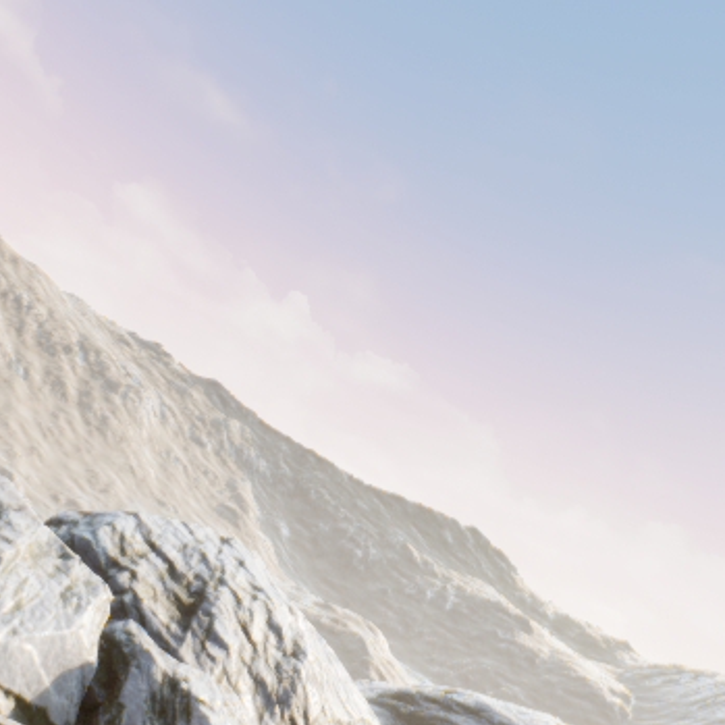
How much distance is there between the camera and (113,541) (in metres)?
21.9

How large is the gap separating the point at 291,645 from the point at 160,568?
19.2 feet

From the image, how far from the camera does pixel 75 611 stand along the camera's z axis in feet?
52.9

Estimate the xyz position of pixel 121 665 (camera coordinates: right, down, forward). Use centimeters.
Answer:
(-583, 732, 1678)

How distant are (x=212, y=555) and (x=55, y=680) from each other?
11.4 metres

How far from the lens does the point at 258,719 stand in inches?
807

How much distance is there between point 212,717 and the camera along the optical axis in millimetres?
16504

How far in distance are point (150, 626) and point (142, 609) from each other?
0.54 meters

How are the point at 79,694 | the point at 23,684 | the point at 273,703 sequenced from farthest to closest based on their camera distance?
1. the point at 273,703
2. the point at 79,694
3. the point at 23,684

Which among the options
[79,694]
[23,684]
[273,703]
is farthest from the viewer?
[273,703]

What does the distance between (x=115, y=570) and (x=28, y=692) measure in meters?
6.19

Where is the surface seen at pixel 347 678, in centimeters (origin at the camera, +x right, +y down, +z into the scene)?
(-61, 1459, 3193)

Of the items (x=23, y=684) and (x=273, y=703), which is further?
(x=273, y=703)

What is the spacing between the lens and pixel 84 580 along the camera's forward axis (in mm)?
17409

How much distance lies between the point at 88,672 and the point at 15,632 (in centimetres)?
261

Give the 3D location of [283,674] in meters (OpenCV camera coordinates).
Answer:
(-2.61, 10.38, 23.07)

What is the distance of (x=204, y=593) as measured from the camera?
2317 cm

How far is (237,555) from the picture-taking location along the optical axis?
2831 cm

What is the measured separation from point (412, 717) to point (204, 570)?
55.0ft

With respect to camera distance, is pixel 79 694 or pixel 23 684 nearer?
pixel 23 684

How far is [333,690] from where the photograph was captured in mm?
28770

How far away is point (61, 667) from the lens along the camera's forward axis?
1524 cm
